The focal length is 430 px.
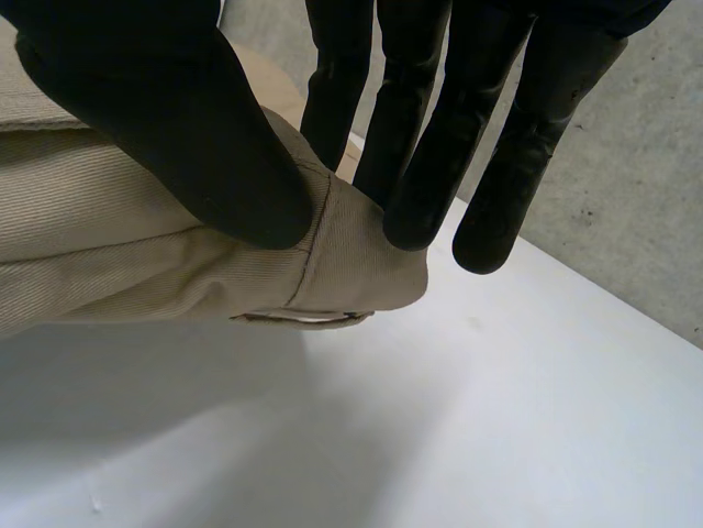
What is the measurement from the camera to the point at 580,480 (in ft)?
0.776

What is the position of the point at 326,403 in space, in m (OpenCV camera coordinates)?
(-0.010, 0.070, 0.213)

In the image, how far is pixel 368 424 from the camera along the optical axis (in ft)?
0.698

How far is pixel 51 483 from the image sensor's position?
14.1 cm

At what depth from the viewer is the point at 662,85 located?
1.710ft

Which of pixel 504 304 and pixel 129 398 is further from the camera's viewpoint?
pixel 504 304

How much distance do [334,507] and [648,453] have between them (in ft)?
0.782

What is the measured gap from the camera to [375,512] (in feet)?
0.574

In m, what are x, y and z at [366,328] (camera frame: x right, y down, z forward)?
(0.012, 0.044, 0.280)

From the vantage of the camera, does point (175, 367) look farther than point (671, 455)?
No

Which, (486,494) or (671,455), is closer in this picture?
(486,494)

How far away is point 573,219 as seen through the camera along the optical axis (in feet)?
1.978

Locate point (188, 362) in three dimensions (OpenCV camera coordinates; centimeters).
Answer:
(-7.4, 4.7, 20.1)

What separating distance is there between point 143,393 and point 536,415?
229 millimetres

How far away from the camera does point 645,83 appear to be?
0.530 metres

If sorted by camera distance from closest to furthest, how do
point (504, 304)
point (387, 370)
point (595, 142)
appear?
point (387, 370) < point (504, 304) < point (595, 142)

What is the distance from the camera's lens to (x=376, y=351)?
0.865 feet

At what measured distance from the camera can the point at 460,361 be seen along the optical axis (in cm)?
28.9

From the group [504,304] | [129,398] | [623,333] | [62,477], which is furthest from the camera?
[623,333]

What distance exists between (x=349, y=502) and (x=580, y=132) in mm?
577

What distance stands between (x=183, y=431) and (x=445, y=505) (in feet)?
0.384

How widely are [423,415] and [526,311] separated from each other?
0.213 meters

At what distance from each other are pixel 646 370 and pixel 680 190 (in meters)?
0.260
